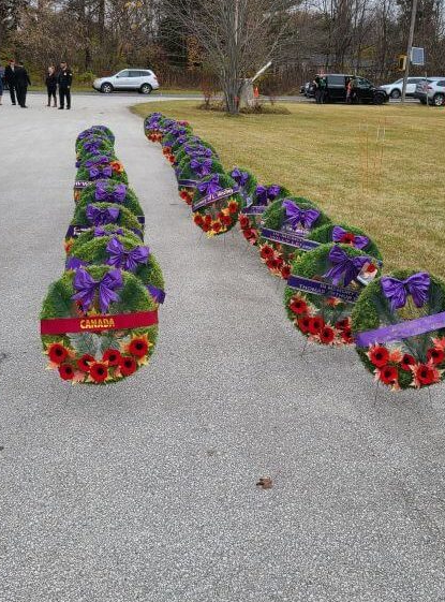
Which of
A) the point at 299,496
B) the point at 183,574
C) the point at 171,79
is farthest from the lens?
the point at 171,79

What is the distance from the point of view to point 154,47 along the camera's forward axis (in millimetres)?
45811

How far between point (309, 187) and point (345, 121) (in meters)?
14.9

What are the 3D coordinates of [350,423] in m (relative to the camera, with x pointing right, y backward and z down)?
(0.78, -3.54, 0.75)

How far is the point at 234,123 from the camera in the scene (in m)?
21.2

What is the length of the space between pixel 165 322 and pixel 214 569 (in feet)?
8.74

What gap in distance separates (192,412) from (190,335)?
3.83 feet

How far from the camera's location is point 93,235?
14.3 ft

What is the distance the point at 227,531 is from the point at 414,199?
849cm

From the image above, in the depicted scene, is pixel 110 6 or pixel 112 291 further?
pixel 110 6

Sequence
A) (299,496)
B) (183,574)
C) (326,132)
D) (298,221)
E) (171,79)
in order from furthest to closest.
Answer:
(171,79)
(326,132)
(298,221)
(299,496)
(183,574)

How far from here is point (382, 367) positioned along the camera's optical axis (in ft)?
11.6

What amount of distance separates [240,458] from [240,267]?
3.49m

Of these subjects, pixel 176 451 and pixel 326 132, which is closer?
pixel 176 451

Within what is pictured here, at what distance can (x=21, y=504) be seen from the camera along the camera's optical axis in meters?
2.81

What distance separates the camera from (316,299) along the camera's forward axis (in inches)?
164

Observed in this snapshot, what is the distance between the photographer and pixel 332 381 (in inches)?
160

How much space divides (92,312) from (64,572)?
1.56m

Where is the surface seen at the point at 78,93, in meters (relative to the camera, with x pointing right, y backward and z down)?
(-8.57, -33.92, -12.35)

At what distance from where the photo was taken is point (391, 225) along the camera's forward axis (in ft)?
26.3

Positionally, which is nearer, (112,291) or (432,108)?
(112,291)

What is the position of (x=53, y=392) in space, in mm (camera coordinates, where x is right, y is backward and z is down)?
(-1116, -3796, 600)

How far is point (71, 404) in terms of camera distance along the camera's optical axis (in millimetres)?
3676
